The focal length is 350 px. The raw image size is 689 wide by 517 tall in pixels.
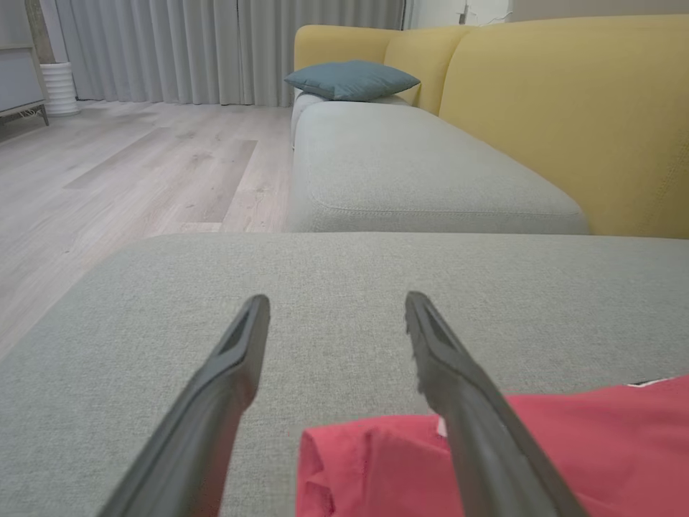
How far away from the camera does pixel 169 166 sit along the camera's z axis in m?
1.74

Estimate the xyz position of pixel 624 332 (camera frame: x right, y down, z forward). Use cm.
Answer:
(23.1, 6.1, 28.6)

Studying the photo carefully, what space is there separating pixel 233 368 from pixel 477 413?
51mm

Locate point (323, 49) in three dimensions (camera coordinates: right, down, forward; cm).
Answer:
(-15.2, -148.8, 252.8)

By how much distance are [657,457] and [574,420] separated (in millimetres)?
45

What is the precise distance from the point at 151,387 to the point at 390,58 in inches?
101.62

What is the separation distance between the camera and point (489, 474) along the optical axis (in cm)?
5.8

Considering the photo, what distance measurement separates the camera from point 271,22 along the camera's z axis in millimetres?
3134

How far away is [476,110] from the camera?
121.7 centimetres

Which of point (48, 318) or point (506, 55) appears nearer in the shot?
point (48, 318)

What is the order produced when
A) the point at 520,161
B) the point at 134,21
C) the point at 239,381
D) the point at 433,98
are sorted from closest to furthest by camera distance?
1. the point at 239,381
2. the point at 520,161
3. the point at 433,98
4. the point at 134,21

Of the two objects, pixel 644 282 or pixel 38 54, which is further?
pixel 38 54

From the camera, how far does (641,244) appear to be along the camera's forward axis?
18.02 inches

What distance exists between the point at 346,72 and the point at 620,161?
1298 millimetres

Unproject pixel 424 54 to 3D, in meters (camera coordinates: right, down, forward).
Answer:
(0.381, -0.971, 1.705)

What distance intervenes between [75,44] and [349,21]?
2.46 metres

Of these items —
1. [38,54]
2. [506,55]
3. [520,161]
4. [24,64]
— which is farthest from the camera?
[38,54]

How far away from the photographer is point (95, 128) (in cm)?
231.5

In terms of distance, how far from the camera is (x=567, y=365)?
253 mm

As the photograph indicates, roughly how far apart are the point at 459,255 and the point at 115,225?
1.21m

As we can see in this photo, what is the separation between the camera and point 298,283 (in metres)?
0.33

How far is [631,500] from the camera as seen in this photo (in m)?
0.17

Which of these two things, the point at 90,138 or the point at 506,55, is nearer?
the point at 506,55
